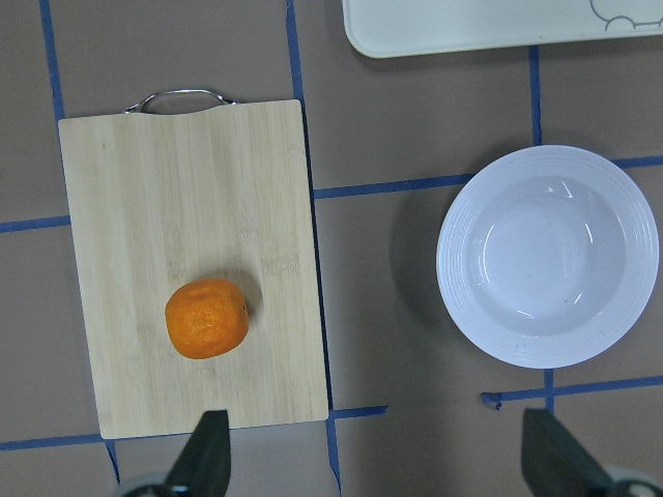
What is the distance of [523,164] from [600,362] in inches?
9.48

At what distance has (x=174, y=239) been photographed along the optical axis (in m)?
0.487

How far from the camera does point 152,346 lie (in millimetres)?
500

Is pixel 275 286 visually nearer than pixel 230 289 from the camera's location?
No

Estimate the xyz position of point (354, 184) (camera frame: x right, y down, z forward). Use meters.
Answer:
(0.019, -0.065, 0.496)

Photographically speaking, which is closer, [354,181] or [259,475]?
[354,181]

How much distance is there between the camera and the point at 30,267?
1.634 feet

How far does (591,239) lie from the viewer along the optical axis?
1.639 feet

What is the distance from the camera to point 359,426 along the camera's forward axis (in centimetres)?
52.4

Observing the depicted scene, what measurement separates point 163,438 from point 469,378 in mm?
340

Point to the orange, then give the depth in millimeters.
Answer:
(207,318), 433 millimeters

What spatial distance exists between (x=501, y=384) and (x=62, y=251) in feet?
1.603

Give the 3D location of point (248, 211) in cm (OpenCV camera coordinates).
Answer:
(-8.9, -3.6, 48.6)

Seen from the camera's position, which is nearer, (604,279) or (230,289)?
(230,289)

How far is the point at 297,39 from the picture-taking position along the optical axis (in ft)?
1.572

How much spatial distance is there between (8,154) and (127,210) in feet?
0.445

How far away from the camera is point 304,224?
0.489 meters

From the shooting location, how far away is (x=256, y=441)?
1.718 ft
